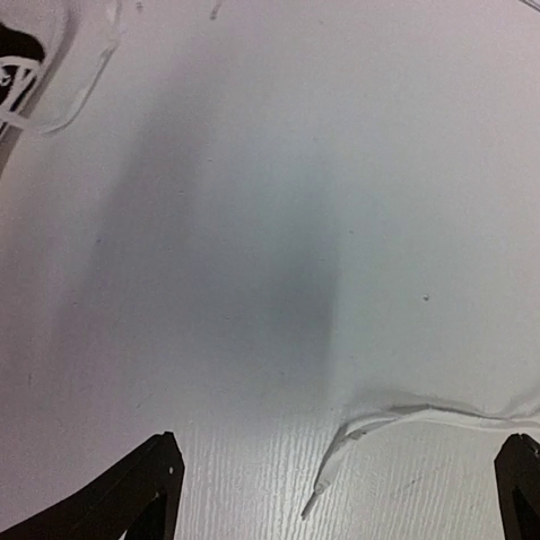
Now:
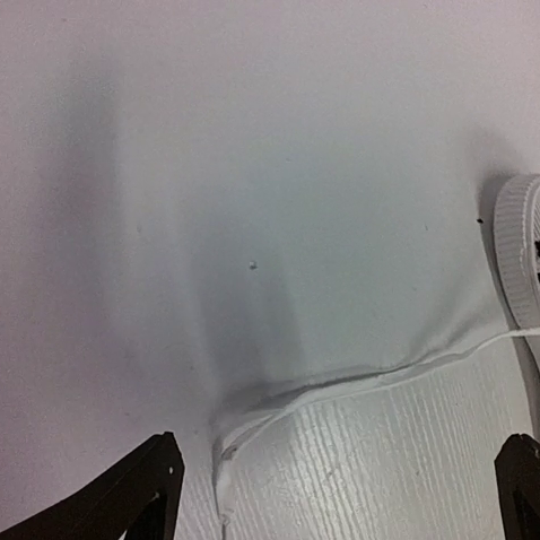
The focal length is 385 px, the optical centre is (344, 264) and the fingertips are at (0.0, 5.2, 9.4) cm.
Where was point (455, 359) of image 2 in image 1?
[535, 427]
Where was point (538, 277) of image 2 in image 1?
out of view
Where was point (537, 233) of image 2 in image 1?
out of view
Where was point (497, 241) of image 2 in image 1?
out of view
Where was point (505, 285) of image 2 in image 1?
out of view
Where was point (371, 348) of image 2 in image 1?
[481, 394]
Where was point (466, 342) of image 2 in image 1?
out of view
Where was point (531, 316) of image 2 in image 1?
out of view
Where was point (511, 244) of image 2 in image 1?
out of view
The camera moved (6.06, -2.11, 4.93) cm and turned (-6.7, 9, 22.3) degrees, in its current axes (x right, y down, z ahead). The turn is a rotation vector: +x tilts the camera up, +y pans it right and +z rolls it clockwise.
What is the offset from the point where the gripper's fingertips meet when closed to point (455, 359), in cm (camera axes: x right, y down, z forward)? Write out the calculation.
In image 1: (535, 427)
Lens distortion: too large to triangulate
Depth by eye ≈ 22.5 cm
Right of the camera ≈ 6.9 cm
Down from the camera ≈ 5.9 cm
Offset = (right, down, depth) - fingertips = (6.9, 5.9, 22.5) - (0.0, 5.2, 9.4) = (6.9, 0.7, 13.1) cm
Is that point where the fingertips would close? no
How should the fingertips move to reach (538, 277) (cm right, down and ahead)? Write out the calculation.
In image 1: out of view, so can't triangulate
Depth by eye ≈ 21.7 cm
Right of the camera ≈ 12.0 cm
Down from the camera ≈ 0.8 cm
Offset = (right, down, depth) - fingertips = (12.0, 0.8, 21.7) - (0.0, 5.2, 9.4) = (12.0, -4.4, 12.3) cm
Is that point where the fingertips would close? no
